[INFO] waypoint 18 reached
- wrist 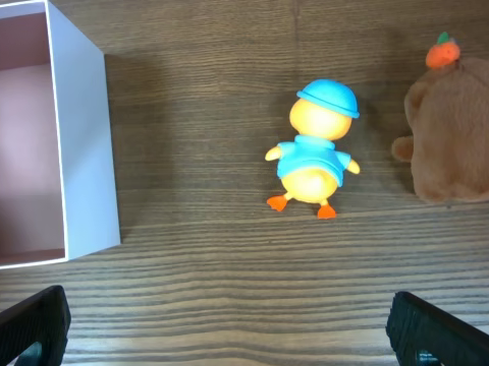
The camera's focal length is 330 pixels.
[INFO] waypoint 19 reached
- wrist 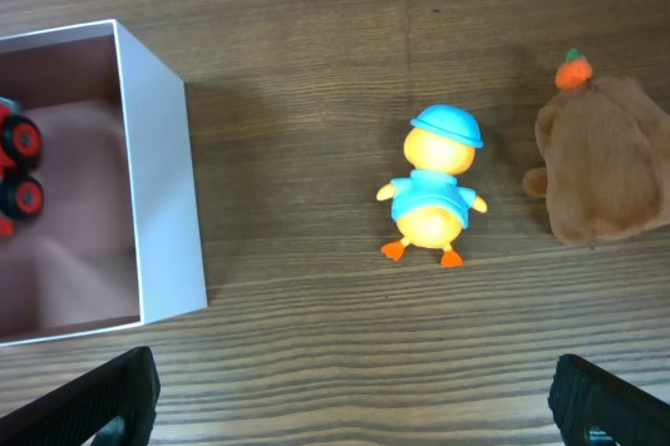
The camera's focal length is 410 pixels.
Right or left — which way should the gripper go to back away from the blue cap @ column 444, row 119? left
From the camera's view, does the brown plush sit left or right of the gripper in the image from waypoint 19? right
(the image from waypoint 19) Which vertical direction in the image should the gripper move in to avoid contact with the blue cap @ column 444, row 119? down
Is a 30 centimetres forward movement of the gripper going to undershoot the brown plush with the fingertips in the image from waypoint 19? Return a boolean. false
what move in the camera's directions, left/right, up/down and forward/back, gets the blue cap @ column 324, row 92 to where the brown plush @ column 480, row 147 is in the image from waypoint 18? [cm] 9.7 centimetres to the right, then 4.8 centimetres down, then 3.8 centimetres back
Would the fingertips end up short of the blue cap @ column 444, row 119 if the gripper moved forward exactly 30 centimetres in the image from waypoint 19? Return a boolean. false
